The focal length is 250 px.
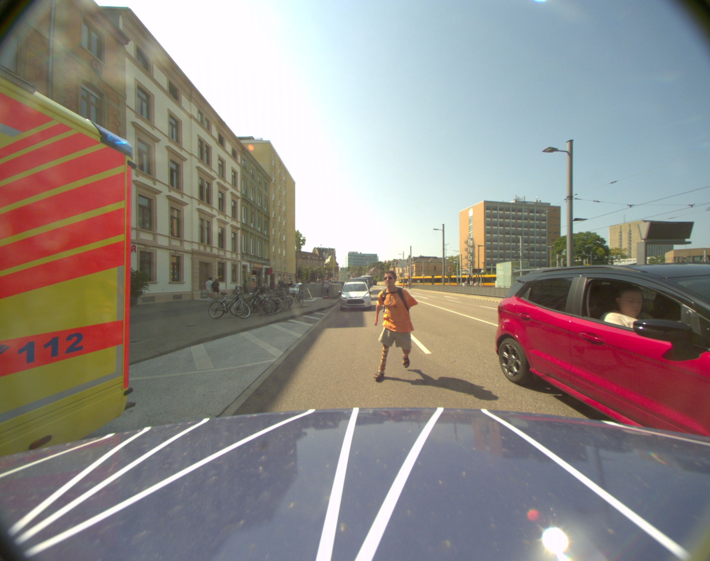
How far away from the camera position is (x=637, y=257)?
32.6ft

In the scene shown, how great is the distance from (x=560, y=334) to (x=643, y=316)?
0.63 meters

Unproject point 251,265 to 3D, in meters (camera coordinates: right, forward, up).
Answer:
(-13.06, 31.00, 2.19)

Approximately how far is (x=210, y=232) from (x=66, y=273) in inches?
942

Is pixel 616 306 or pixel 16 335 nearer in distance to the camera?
pixel 16 335

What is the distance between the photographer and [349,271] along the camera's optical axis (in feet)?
205

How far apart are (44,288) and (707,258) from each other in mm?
83310

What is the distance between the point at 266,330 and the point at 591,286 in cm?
813

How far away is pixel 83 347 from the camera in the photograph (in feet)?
5.91

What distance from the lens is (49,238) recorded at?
5.21ft

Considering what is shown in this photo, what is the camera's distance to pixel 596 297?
251 centimetres

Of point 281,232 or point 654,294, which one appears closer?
point 654,294

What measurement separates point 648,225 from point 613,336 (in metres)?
11.8

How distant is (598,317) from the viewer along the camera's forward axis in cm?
250

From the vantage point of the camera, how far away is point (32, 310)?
1530mm

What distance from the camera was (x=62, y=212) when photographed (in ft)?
5.47

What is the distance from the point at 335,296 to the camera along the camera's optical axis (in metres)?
22.7

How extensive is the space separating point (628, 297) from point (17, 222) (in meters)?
4.52

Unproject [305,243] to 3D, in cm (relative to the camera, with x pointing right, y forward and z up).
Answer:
(-1445, 7085, 1137)

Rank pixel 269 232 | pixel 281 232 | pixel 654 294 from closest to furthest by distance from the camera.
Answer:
pixel 654 294, pixel 269 232, pixel 281 232

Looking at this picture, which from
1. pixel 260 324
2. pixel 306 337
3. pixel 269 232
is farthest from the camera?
pixel 269 232

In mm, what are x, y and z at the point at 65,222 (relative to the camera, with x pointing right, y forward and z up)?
(-1953, 1676, 411)

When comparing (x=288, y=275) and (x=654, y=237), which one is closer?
(x=654, y=237)
